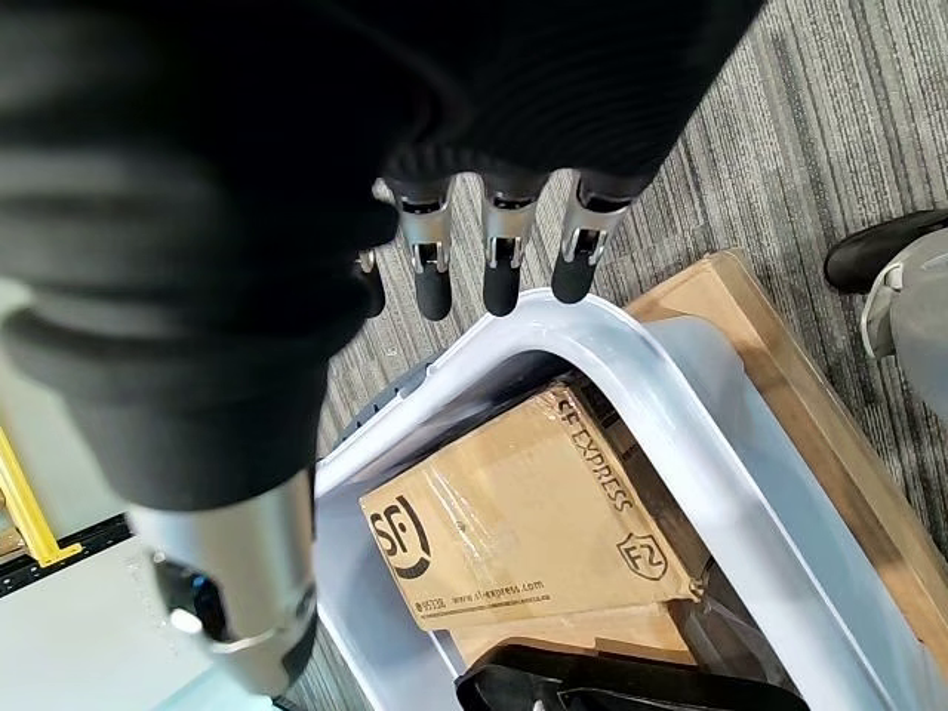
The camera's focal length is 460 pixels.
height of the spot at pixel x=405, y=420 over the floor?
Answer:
18.4 inches
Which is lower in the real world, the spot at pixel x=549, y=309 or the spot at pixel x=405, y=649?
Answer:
The spot at pixel x=405, y=649
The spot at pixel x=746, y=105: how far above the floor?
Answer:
0.0 inches
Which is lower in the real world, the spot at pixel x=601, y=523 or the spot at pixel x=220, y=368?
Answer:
The spot at pixel x=601, y=523
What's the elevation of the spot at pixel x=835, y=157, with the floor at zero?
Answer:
0.0 inches
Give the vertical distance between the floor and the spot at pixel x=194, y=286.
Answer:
25.6 inches
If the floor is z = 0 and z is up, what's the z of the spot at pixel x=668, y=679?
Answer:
16.1 inches
